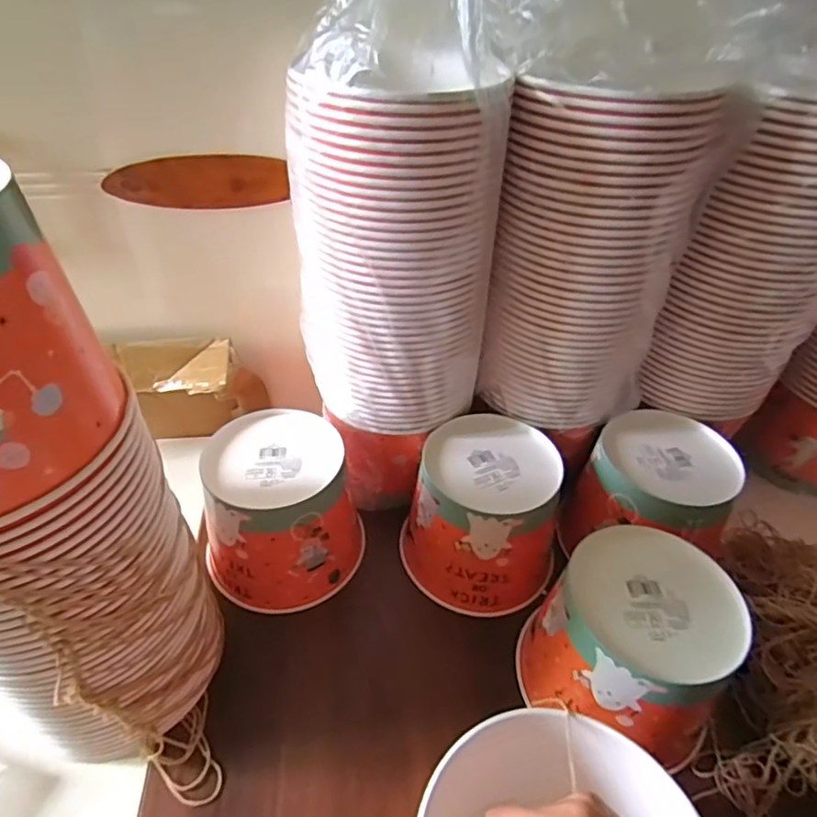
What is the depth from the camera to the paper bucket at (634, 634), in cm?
45.3
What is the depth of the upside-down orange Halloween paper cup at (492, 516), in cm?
55.5
